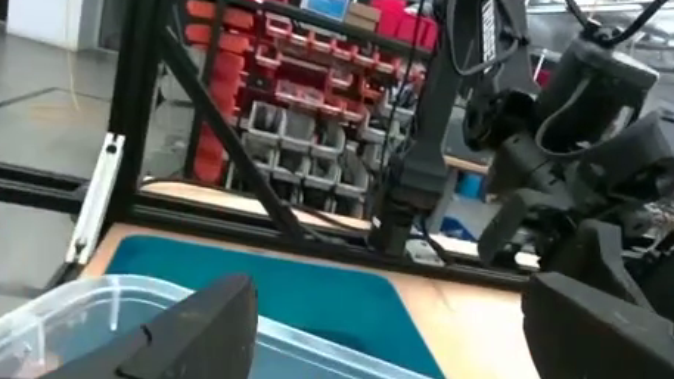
Of the spot at pixel (475, 15) and the spot at pixel (211, 34), which one is farther from the camera? Answer in a sentence.
Out of the spot at pixel (211, 34) and the spot at pixel (475, 15), the one further from the camera is the spot at pixel (211, 34).
How far does the spot at pixel (475, 15) sit from the spot at pixel (211, 34) in cm? Answer in a sentence.
In the real scene, the spot at pixel (211, 34) and the spot at pixel (475, 15) are separated by 204 cm, point to point.
Estimate depth: the spot at pixel (297, 311). (Unit: cm) Answer in a sentence.
The z-distance from the camera to the spot at pixel (297, 311) is 45 cm.
Which object lies further away from the lens, the spot at pixel (207, 70) or the spot at pixel (406, 283)? Answer in a sentence.
Between the spot at pixel (207, 70) and the spot at pixel (406, 283), the object deeper in the scene is the spot at pixel (207, 70).
Camera distance of the spot at pixel (245, 34) in cm? Answer in a sentence.
The spot at pixel (245, 34) has a depth from the camera of 231 cm.
From the camera, how far is the spot at pixel (344, 185) in cm? Answer in a sentence.
Looking through the camera, the spot at pixel (344, 185) is about 229 cm away.
What distance separates the spot at pixel (245, 34) from the spot at pixel (297, 311) in cm? Answer in a sentence.
The spot at pixel (245, 34) and the spot at pixel (297, 311) sit about 209 cm from each other.
